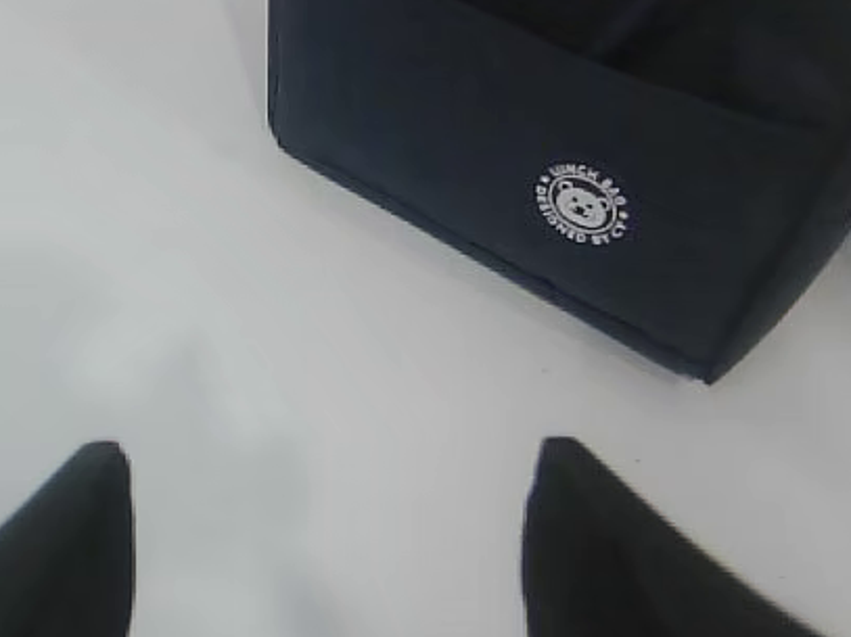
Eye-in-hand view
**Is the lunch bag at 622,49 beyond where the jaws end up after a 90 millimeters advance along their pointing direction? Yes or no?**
Yes.

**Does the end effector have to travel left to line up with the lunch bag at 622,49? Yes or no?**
No.

